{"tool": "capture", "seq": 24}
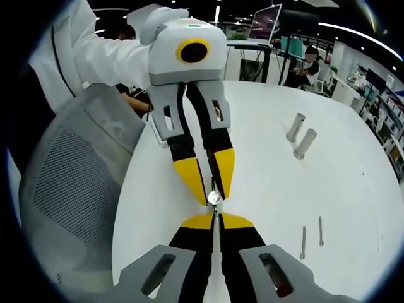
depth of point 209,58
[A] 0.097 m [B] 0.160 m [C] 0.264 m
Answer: [A] 0.097 m
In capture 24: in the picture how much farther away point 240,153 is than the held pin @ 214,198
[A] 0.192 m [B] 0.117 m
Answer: [B] 0.117 m
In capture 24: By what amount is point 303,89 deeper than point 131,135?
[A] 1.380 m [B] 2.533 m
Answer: [A] 1.380 m
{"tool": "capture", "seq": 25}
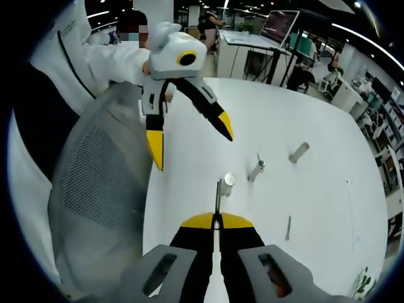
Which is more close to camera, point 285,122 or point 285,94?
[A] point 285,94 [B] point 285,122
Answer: [B] point 285,122
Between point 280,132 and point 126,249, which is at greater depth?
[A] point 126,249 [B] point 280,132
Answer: [B] point 280,132
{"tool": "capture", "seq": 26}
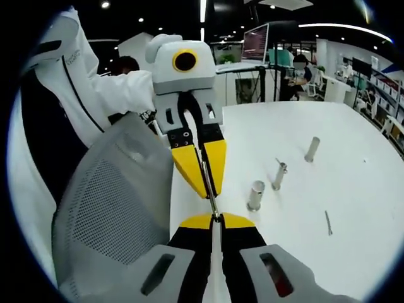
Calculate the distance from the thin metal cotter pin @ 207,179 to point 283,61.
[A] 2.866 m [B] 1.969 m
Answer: [B] 1.969 m
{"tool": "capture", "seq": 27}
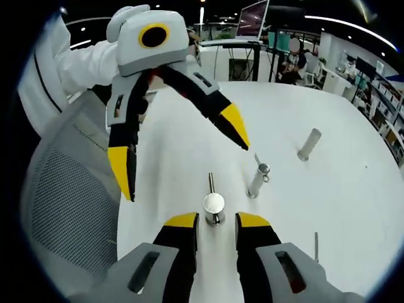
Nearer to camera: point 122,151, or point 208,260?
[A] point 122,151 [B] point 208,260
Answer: [A] point 122,151
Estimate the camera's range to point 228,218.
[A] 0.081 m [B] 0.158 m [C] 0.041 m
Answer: [B] 0.158 m
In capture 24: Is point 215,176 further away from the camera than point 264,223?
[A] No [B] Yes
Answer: [A] No
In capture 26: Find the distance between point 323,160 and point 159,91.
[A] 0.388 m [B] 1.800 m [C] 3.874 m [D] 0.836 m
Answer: [A] 0.388 m
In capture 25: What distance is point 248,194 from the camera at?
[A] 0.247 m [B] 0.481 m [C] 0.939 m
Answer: [A] 0.247 m
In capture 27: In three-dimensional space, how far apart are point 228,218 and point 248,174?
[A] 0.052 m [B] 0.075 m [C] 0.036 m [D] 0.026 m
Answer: [B] 0.075 m
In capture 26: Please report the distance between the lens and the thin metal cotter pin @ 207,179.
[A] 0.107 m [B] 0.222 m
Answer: [A] 0.107 m
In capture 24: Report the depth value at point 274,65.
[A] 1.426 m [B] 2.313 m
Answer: [A] 1.426 m
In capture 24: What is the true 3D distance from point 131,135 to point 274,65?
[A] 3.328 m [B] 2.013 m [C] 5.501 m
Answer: [B] 2.013 m
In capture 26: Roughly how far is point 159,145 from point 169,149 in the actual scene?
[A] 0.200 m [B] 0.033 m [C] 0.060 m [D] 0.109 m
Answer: [B] 0.033 m
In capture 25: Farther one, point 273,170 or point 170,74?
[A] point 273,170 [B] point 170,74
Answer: [A] point 273,170
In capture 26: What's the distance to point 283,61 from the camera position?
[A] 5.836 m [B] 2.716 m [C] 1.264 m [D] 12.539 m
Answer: [C] 1.264 m
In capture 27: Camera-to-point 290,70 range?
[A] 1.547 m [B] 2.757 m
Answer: [A] 1.547 m
